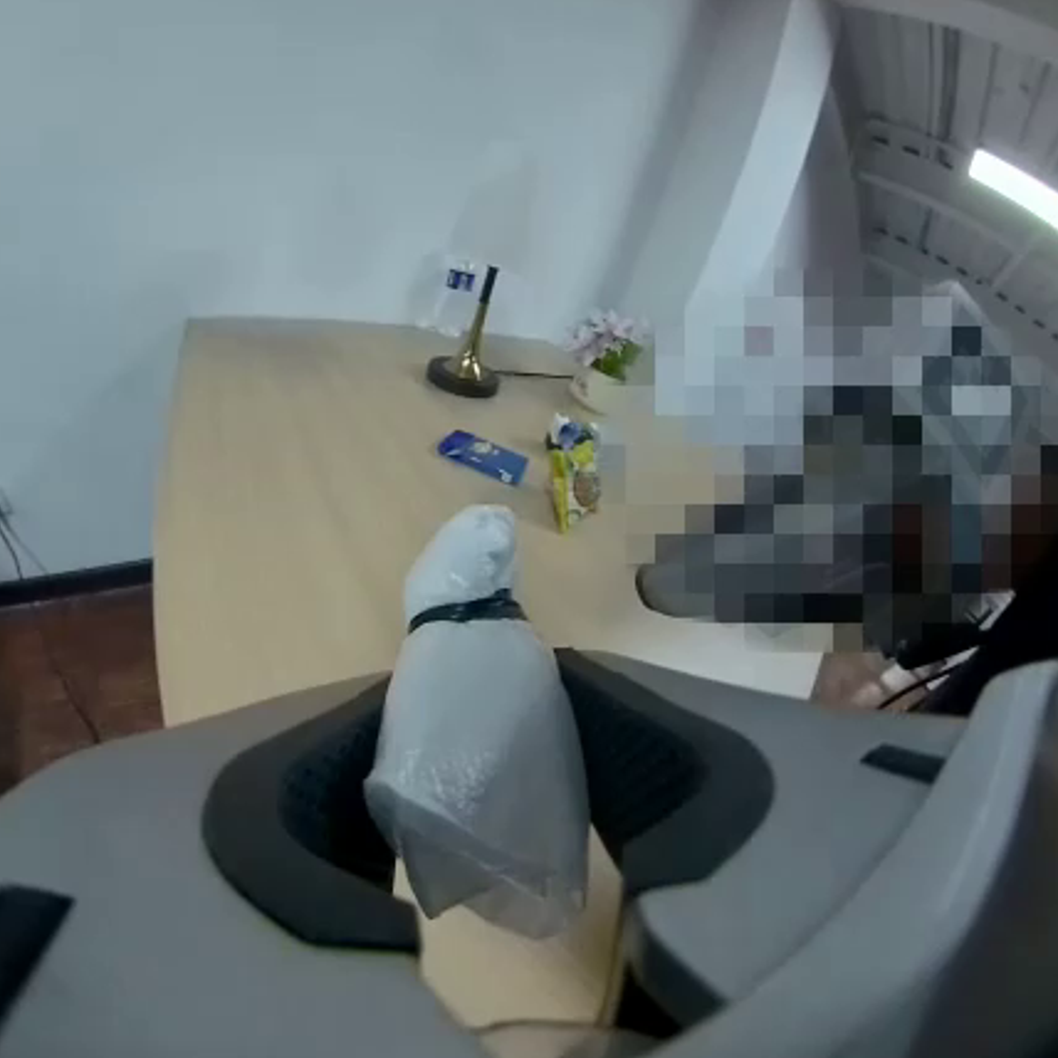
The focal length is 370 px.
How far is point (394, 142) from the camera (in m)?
0.59
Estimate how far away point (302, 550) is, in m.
0.26
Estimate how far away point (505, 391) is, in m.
0.66
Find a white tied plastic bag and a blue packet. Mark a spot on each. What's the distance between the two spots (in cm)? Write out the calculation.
White tied plastic bag: at (500, 747), depth ≈ 7.6 cm
Blue packet: at (461, 443), depth ≈ 43.8 cm
Offset across the image ≈ 11.0 cm
Depth offset = 43.8 - 7.6 = 36.2 cm
Straight-line distance = sqrt(offset across the image^2 + depth offset^2) = sqrt(11.0^2 + 36.2^2) = 37.8 cm
